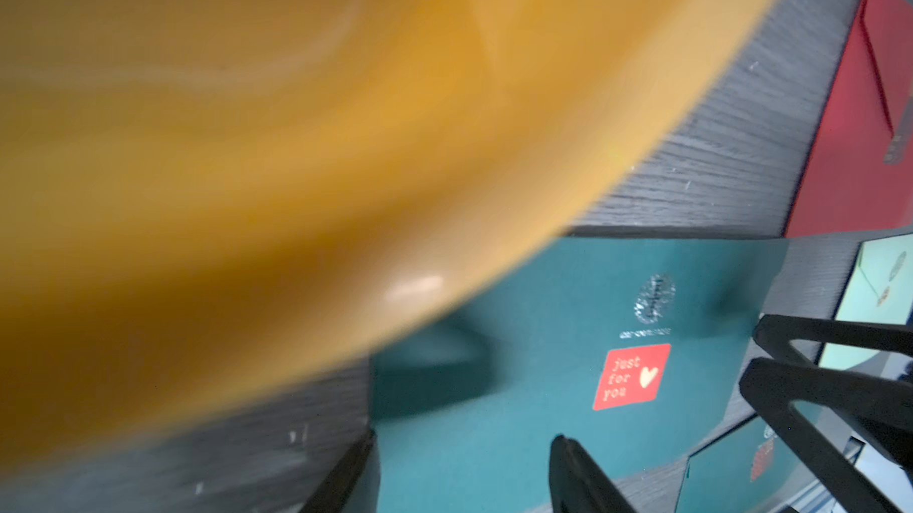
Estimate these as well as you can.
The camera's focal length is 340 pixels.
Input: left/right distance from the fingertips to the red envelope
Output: Maybe 214 mm to the right.
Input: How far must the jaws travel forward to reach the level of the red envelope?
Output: 122 mm more.
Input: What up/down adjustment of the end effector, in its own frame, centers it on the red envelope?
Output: A correction of 38 mm up.
